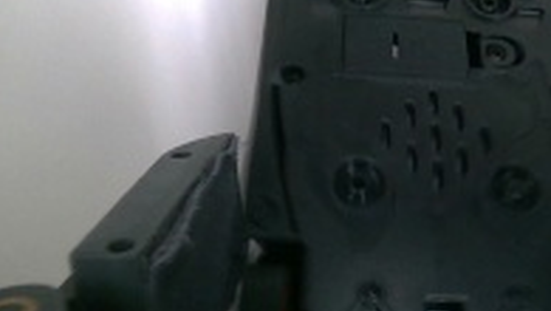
| nearest pick (the surface at [442, 261], the surface at [153, 281]) | the surface at [153, 281] |
| the surface at [413, 204] z-depth | 9.4 cm |
| the upturned toy car at pixel [430, 171] z distance from camera | 9.7 cm |
